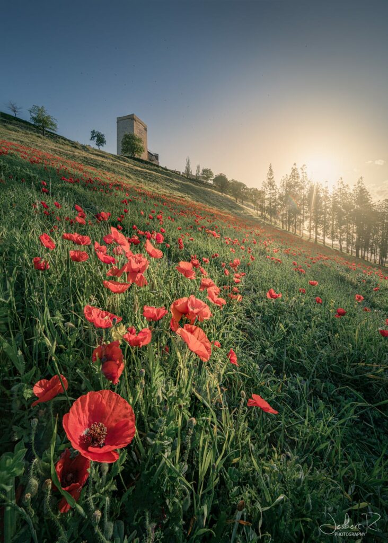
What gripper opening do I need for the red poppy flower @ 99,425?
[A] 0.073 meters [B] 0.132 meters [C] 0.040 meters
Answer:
[A]
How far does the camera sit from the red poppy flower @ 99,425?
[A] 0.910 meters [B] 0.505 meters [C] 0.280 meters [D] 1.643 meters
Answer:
[C]
